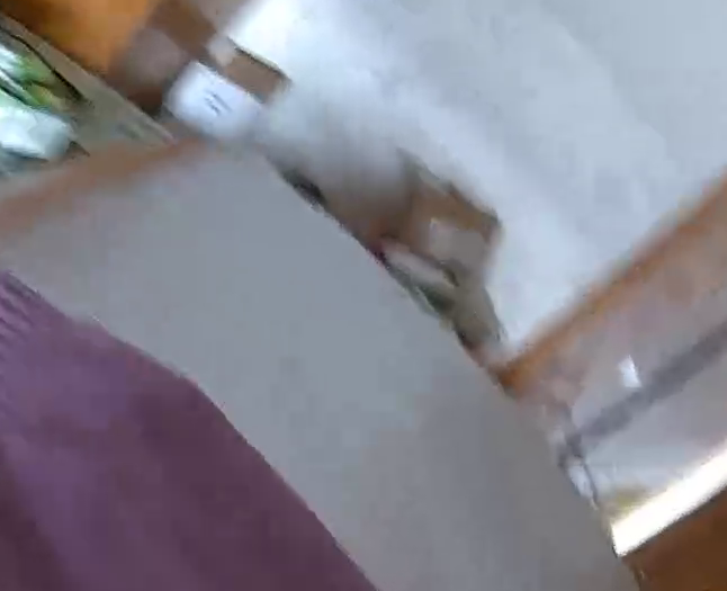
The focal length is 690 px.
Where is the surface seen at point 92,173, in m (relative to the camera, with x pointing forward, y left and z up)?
(0.386, 0.153, 0.078)

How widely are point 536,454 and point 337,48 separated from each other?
107.7 cm

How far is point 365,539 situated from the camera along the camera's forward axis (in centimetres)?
31.3

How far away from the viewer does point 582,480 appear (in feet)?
6.778

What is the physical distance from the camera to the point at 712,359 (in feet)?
6.226

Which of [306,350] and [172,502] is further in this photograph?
[306,350]

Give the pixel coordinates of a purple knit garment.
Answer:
[91, 538]

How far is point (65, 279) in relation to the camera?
0.282 metres

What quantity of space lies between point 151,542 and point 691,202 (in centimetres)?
159.5

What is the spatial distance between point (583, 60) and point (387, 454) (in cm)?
130.8

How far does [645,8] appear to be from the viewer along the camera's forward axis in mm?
1379

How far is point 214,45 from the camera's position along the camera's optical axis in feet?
4.703

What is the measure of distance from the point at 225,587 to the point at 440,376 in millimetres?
418

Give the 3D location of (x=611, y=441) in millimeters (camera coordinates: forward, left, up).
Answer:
(2015, -775, -392)

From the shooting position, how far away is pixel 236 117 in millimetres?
1410

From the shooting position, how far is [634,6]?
54.39 inches

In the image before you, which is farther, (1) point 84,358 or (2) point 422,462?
(2) point 422,462

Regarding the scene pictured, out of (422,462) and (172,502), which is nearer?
(172,502)
